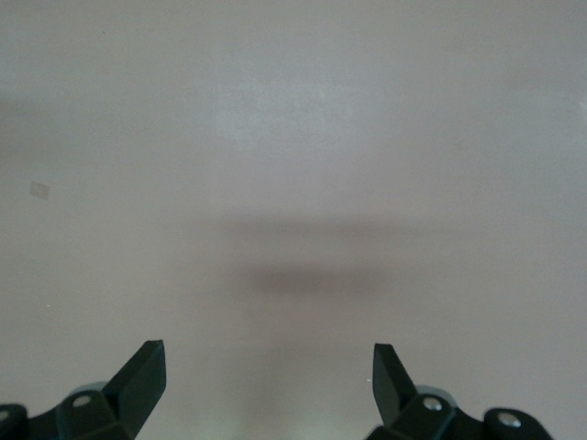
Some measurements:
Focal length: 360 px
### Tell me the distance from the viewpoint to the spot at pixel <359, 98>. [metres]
0.528

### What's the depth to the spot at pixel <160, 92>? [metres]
0.528

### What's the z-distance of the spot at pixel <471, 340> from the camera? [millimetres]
596

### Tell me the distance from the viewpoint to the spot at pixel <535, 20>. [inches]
19.9

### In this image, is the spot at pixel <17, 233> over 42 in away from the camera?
No.

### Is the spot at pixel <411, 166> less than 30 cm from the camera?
No.

